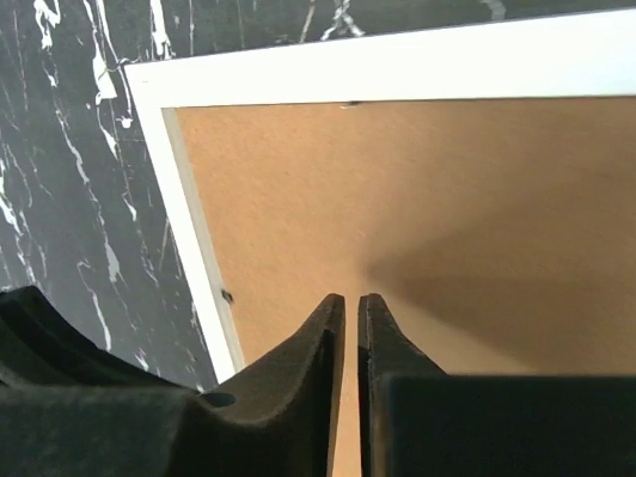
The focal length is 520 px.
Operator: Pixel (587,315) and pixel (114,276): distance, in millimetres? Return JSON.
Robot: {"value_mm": 259}
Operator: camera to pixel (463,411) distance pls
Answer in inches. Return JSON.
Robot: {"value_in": 1.2}
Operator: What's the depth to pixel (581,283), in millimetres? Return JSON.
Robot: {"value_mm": 118}
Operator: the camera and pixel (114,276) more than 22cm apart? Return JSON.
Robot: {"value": true}
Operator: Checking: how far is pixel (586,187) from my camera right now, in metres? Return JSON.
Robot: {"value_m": 0.109}
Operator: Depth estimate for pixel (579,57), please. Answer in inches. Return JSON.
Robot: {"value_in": 3.9}
